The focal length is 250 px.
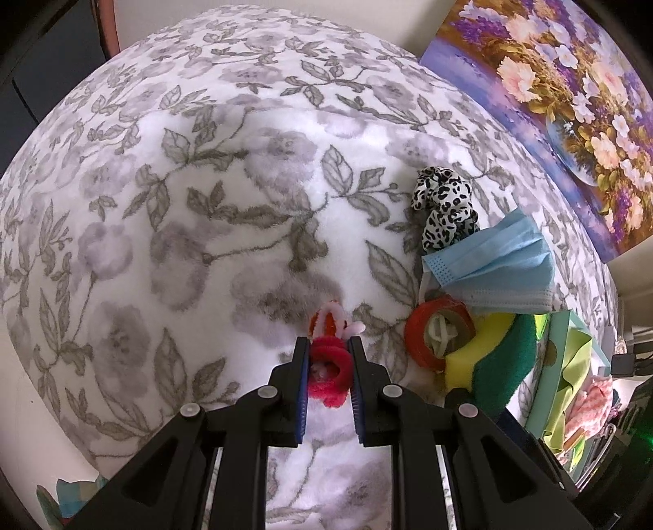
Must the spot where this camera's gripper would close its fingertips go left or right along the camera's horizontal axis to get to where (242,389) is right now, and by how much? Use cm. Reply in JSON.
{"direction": "left", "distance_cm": 5.2}

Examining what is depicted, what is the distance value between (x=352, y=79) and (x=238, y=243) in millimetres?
248

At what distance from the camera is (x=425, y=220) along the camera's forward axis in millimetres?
198

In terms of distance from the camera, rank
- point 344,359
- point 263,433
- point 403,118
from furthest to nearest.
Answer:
point 403,118 > point 344,359 > point 263,433

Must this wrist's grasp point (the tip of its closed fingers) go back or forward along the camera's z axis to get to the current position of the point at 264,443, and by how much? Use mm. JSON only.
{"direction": "back", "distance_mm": 71}

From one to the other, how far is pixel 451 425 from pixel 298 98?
279 mm

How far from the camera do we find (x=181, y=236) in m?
0.154

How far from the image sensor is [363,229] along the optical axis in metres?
0.183

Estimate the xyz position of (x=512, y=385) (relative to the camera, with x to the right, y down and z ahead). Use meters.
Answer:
(0.138, 0.078, 0.134)

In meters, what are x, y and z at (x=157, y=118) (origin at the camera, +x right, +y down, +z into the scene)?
(-0.169, -0.163, 0.169)

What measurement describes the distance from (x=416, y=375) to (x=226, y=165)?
21.6cm

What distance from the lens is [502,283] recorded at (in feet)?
0.469

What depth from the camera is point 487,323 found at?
155mm

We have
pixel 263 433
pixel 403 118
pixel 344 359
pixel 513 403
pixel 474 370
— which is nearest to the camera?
pixel 263 433

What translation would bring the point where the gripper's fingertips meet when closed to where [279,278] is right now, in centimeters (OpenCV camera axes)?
(-3.0, -3.6, 3.2)

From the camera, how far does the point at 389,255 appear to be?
182 millimetres

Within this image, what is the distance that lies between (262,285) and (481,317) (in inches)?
6.35

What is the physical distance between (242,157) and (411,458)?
0.212m

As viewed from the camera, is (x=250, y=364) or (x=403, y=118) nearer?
(x=250, y=364)

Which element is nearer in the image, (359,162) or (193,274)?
(193,274)

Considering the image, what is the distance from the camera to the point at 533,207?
0.780ft

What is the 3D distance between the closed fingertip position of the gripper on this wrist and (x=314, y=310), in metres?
0.036

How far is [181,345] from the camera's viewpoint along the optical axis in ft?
0.456

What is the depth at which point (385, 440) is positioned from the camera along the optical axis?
2.54 inches

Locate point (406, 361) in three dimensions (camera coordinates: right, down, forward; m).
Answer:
(0.058, 0.059, 0.166)

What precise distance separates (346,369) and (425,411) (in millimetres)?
42

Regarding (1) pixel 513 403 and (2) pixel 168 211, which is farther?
(1) pixel 513 403
